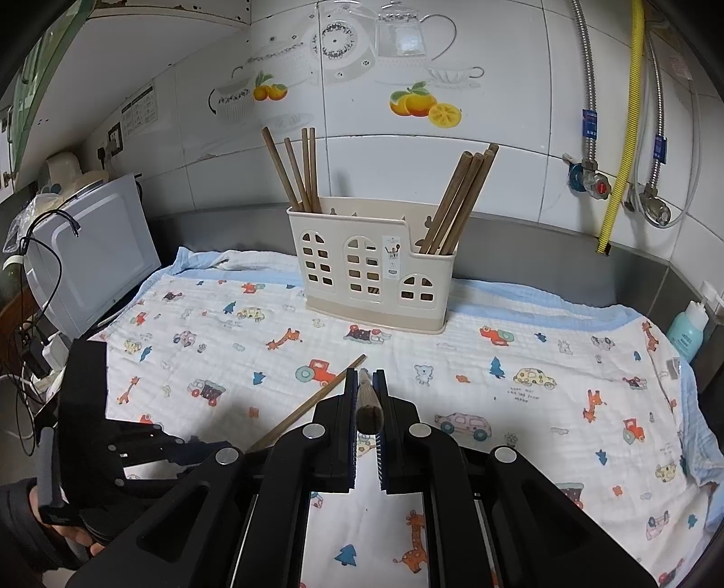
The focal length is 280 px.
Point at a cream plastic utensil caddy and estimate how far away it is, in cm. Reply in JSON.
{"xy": [360, 268], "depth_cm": 31.1}
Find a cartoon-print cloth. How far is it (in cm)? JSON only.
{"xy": [577, 386], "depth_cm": 24.1}
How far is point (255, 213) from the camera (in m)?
0.447
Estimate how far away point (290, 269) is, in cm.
45.9
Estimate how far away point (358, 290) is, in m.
0.333
